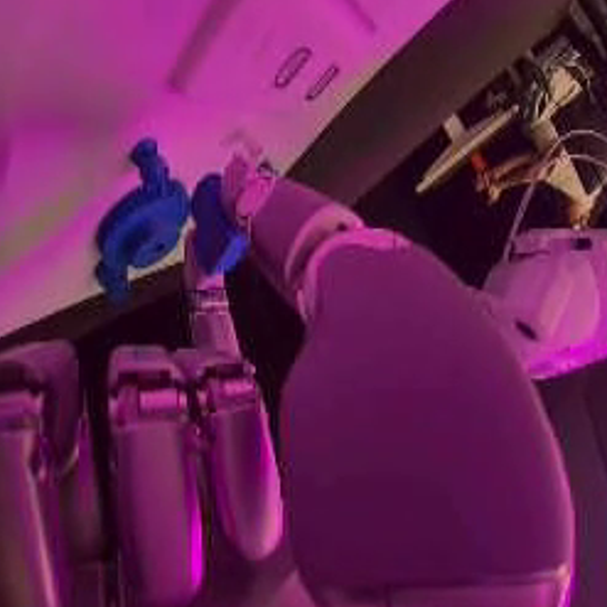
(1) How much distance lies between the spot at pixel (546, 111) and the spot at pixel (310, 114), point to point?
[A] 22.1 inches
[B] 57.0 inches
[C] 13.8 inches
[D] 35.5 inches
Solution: [B] 57.0 inches
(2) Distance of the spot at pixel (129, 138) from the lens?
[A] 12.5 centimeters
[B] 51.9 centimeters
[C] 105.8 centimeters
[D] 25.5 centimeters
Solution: [A] 12.5 centimeters
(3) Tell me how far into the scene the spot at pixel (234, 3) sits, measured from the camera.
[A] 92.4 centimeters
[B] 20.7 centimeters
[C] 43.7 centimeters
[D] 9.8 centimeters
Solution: [D] 9.8 centimeters
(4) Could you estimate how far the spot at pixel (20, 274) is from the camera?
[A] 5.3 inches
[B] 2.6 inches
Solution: [A] 5.3 inches
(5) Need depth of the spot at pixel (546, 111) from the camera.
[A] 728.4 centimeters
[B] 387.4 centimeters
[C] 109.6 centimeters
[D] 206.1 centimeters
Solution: [C] 109.6 centimeters
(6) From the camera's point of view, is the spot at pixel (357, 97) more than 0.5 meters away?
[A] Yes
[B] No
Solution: [B] No
